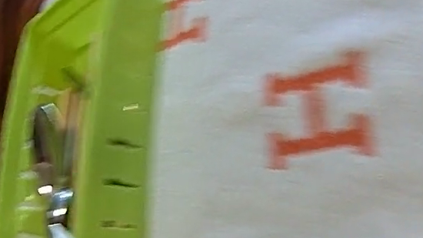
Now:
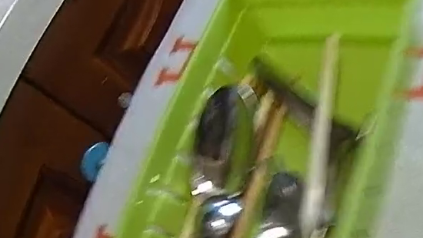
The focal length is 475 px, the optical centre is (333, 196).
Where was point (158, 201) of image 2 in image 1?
[22, 213]
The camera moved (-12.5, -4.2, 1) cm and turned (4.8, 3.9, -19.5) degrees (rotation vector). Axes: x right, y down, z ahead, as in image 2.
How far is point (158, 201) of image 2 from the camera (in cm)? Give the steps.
Match in image 1: (22, 213)
Lens distortion: too large to triangulate
Depth by eye ~ 23.5 cm
